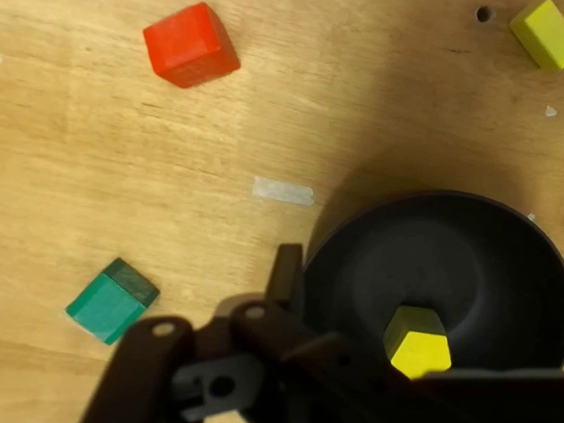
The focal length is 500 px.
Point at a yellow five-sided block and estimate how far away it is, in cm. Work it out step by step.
Location: (420, 353)
Edge pixels: (385, 348), (445, 332)
Apparent size = sqrt((445 - 385)^2 + (348 - 332)^2) = 62 px
Actual size: about 4.3 cm
Depth = focal length * actual size / apparent size = 500 * 4.3 / 62 = 34.7 cm
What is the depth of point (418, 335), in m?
0.320
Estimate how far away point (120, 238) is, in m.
0.342
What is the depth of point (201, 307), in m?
0.358
